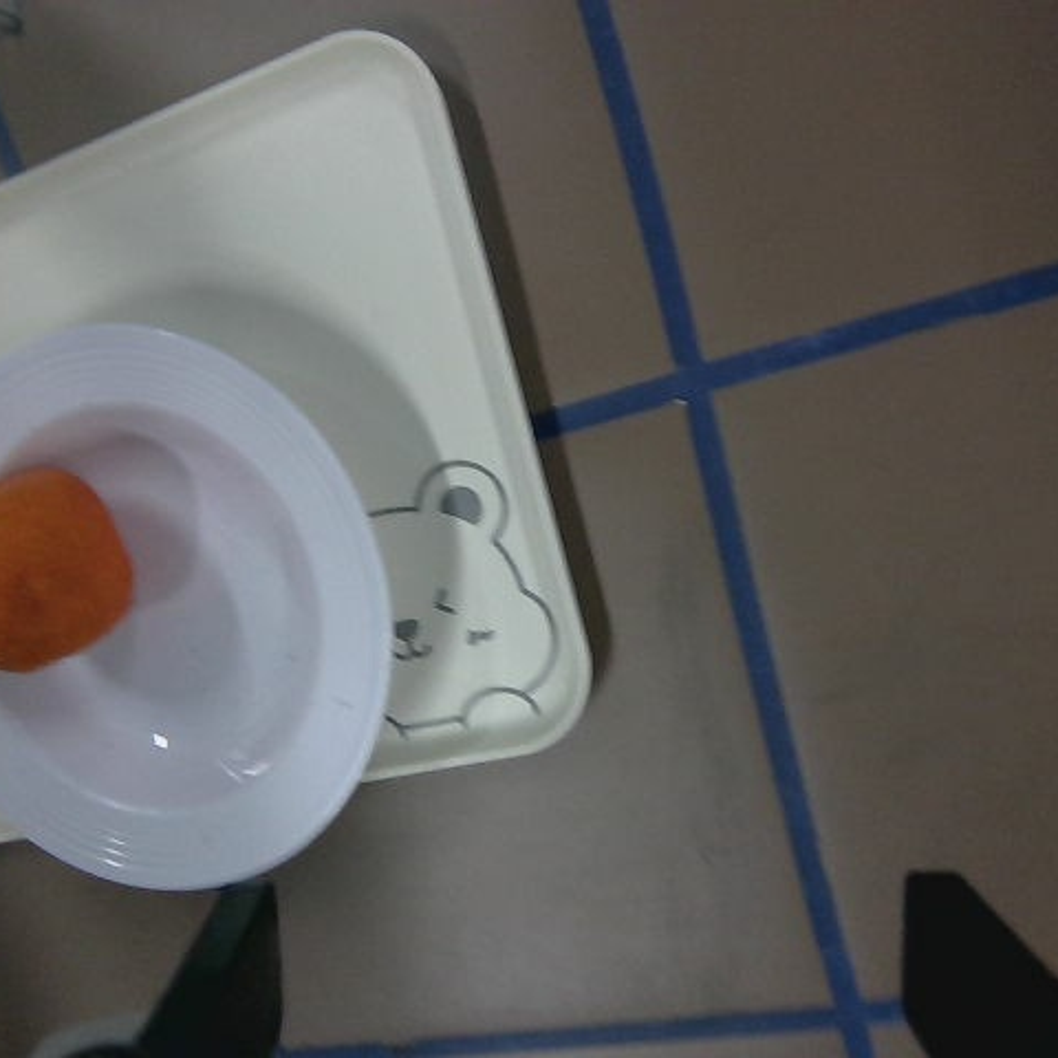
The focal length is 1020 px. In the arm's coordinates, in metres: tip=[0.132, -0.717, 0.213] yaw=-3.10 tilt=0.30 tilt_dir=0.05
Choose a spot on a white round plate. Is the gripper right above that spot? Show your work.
White round plate: at (173, 759)
Where the gripper would land: (721, 637)
Gap right in the picture ≈ -0.230 m
Gap up in the picture ≈ -0.062 m
Picture right, in the arm's axes = (cos(yaw), sin(yaw)) = (cos(-3.10), sin(-3.10)) = (-0.999, -0.042)
Picture up, in the arm's axes = (-sin(yaw), cos(yaw)) = (0.042, -0.999)
Move = gap right × picture right + gap up × picture up = -0.230 × (-0.999, -0.042) + (-0.062) × (0.042, -0.999) = (0.227, 0.072) m
New position = tip + move = (0.132, -0.717) + (0.227, 0.072) = (0.359, -0.645) m
Length of the move = √(0.227² + 0.072²) = 0.238 m
Lined up (within 0.02 m)? 0.238 ≥ 0.02, so no
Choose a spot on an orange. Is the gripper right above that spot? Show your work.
Orange: at (25, 574)
Where the gripper would land: (721, 637)
Gap right in the picture ≈ -0.241 m
Gap up in the picture ≈ 0.026 m
Picture right, in the arm's axes = (cos(yaw), sin(yaw)) = (cos(-3.10), sin(-3.10)) = (-0.999, -0.042)
Picture up, in the arm's axes = (-sin(yaw), cos(yaw)) = (0.042, -0.999)
Move = gap right × picture right + gap up × picture up = -0.241 × (-0.999, -0.042) + 0.026 × (0.042, -0.999) = (0.242, -0.016) m
New position = tip + move = (0.132, -0.717) + (0.242, -0.016) = (0.374, -0.733) m
Length of the move = √(0.242² + (-0.016)²) = 0.243 m
Lined up (within 0.02 m)? 0.243 ≥ 0.02, so no
